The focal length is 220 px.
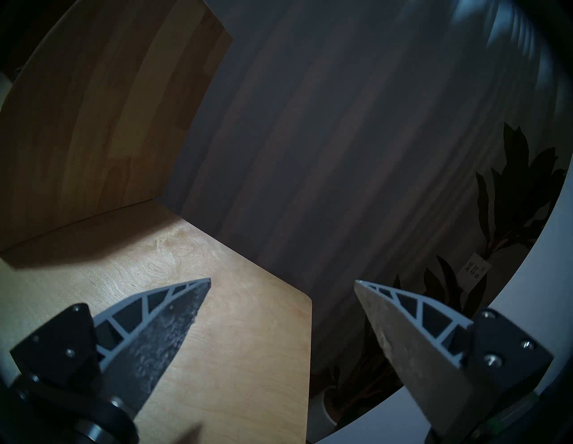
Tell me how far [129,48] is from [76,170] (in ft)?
0.580

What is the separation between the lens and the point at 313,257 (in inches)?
40.31

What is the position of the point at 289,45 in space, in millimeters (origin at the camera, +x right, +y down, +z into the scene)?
(27, -739, 837)

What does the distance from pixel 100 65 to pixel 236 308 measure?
38.6cm

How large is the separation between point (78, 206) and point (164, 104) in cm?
22.1

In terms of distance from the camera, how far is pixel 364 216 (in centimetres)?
94.2

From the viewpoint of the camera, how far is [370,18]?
0.756m

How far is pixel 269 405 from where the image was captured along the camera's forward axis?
23.7cm

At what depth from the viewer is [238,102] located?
0.929 meters

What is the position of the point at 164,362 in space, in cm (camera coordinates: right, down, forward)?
(-4.4, 5.2, 7.1)

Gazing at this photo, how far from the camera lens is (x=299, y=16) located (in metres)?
0.798

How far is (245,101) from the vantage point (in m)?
0.923

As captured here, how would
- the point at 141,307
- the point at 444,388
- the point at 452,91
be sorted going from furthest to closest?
1. the point at 452,91
2. the point at 141,307
3. the point at 444,388

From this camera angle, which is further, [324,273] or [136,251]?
[324,273]

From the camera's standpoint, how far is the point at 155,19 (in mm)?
221

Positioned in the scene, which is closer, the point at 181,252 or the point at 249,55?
the point at 181,252

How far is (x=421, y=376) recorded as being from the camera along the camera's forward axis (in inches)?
2.37

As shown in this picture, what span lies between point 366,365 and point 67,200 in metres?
1.063

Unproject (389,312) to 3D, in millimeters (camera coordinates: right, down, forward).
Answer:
(41, 35, 79)

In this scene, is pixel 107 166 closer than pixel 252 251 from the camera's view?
Yes

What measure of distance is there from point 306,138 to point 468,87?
74.1 centimetres

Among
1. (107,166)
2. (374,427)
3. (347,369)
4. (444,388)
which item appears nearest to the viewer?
(444,388)

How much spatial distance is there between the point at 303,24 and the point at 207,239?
970 millimetres
